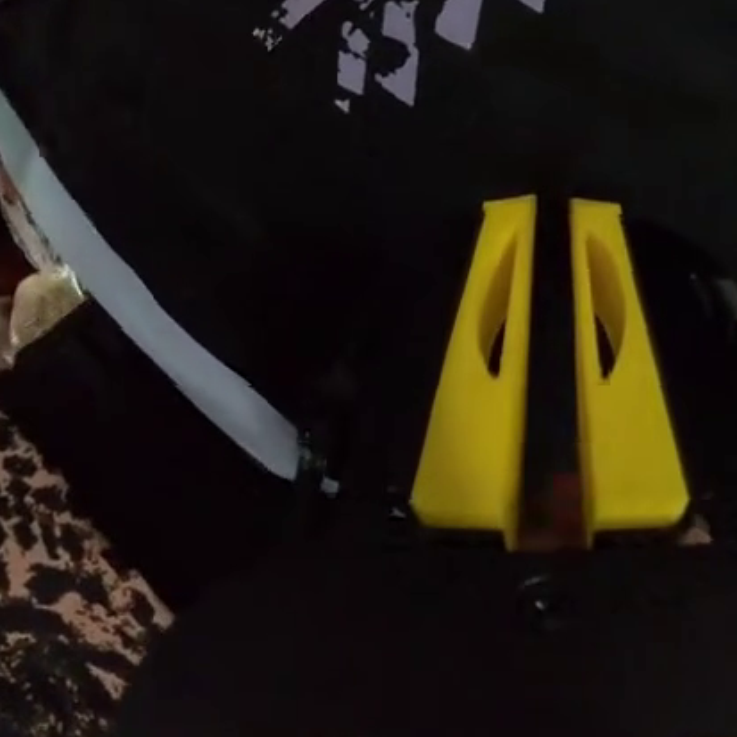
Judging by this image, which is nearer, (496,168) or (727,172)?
(727,172)

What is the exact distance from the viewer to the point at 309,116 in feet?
0.63

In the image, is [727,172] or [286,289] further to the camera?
[286,289]

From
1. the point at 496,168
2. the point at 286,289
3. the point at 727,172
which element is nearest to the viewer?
the point at 727,172

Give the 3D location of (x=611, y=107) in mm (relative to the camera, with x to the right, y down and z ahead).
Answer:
(76, -83, 131)

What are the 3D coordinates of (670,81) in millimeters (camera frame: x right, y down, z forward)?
(91, -88, 116)

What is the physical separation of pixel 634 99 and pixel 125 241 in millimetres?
298

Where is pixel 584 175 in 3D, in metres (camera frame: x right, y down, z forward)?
(0.072, -0.064, 0.148)

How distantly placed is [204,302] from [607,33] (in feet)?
0.81

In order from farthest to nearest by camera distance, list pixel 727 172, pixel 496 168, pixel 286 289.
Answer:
1. pixel 286 289
2. pixel 496 168
3. pixel 727 172

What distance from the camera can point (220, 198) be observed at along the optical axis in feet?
0.79

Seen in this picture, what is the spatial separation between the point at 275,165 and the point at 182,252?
0.09 meters

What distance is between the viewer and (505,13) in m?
0.13

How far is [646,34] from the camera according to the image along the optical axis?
0.11 m

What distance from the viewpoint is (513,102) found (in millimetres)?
147

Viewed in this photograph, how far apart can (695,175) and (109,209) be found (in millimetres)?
324

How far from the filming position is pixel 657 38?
0.11m

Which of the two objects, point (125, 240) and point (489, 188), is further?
point (125, 240)

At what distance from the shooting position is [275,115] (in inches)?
7.88

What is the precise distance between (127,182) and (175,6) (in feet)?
0.35

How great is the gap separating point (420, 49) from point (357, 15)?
3.1 centimetres

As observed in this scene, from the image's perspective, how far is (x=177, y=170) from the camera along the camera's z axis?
0.25 metres

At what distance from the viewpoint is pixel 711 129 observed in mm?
117
